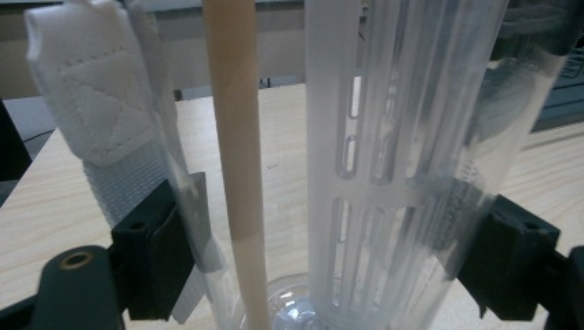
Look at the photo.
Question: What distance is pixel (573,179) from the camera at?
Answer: It's about 22.7 centimetres away.

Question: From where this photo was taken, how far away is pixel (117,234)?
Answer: 6.4 centimetres, roughly.

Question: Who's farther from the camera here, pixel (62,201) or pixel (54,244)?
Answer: That would be pixel (62,201).

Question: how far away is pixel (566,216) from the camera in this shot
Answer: It's about 19.4 centimetres away.

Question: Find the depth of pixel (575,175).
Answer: Estimated at 23.1 centimetres.

